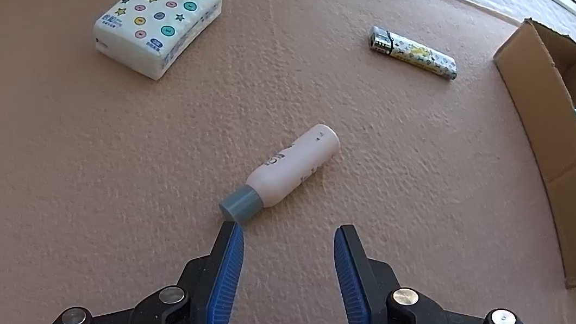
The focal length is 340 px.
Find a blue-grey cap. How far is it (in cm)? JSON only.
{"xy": [243, 203], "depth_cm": 15.4}
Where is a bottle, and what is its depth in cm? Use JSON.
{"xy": [288, 168], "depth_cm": 16.6}
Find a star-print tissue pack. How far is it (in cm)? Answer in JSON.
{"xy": [155, 22], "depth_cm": 17.5}
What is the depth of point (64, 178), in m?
0.148
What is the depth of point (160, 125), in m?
0.178
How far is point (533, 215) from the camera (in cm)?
22.1
